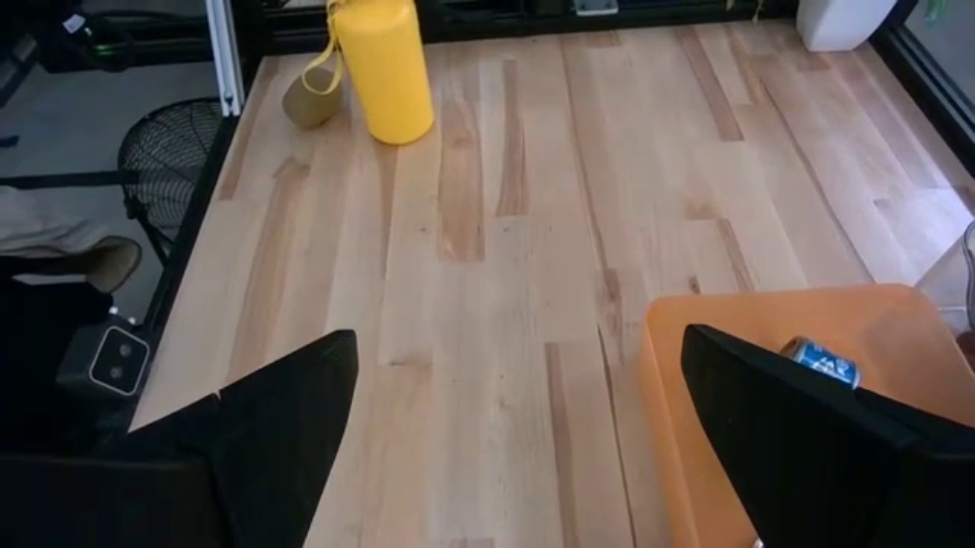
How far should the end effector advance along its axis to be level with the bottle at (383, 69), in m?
0.386 m
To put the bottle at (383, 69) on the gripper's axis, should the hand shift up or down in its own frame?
up
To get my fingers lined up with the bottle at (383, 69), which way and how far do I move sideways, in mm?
left: 103 mm
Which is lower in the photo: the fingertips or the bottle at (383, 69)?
the fingertips
